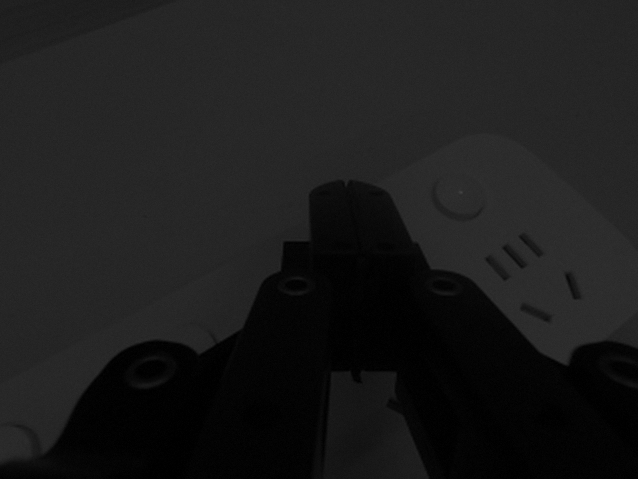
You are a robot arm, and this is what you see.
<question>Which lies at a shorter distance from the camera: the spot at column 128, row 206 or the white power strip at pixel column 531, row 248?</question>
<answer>The white power strip at pixel column 531, row 248</answer>
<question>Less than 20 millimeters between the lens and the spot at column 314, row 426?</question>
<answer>No</answer>
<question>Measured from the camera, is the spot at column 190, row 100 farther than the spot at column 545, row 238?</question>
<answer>Yes</answer>
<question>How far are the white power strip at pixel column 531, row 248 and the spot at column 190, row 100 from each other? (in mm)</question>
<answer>148 millimeters</answer>
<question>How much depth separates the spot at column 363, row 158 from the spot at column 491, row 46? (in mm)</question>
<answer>37 millimeters</answer>
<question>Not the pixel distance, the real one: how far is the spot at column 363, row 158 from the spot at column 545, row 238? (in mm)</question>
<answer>76 millimeters</answer>
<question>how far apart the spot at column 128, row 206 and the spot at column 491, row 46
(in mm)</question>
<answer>181 millimeters</answer>
